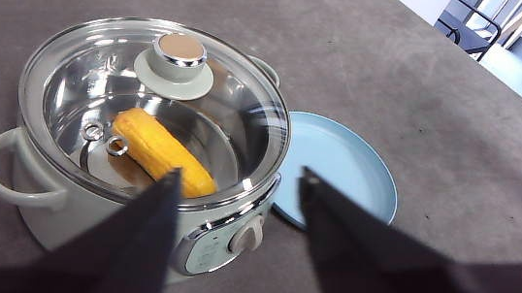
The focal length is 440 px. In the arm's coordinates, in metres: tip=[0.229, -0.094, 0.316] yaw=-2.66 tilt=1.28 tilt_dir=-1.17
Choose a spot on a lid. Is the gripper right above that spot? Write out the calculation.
Lid: at (202, 87)
Spot straight below the gripper: below the image
Error right in the image: about 0.001 m
Error up in the image: about 0.220 m
Image right, in the arm's axes = (cos(yaw), sin(yaw)) = (cos(-2.66), sin(-2.66)) = (-0.886, -0.463)
Image up, in the arm's axes = (-sin(yaw), cos(yaw)) = (0.463, -0.886)
Move = error right * image right + error up * image up = 0.001 * (-0.886, -0.463) + 0.220 * (0.463, -0.886) = (0.101, -0.195) m
Target = tip + move = (0.229, -0.094) + (0.101, -0.195) = (0.330, -0.289) m
Distance to move = sqrt(0.101^2 + (-0.195)^2) = 0.220 m
Lined up (within 0.02 m)? 0.220 >= 0.02, so no
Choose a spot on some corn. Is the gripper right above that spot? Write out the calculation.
Corn: at (157, 150)
Spot straight below the gripper: below the image
Error right in the image: about -0.024 m
Error up in the image: about 0.216 m
Image right, in the arm's axes = (cos(yaw), sin(yaw)) = (cos(-2.66), sin(-2.66)) = (-0.886, -0.463)
Image up, in the arm's axes = (-sin(yaw), cos(yaw)) = (0.463, -0.886)
Move = error right * image right + error up * image up = -0.024 * (-0.886, -0.463) + 0.216 * (0.463, -0.886) = (0.121, -0.180) m
Target = tip + move = (0.229, -0.094) + (0.121, -0.180) = (0.350, -0.274) m
Distance to move = sqrt(0.121^2 + (-0.180)^2) = 0.217 m
Lined up (within 0.02 m)? 0.217 >= 0.02, so no
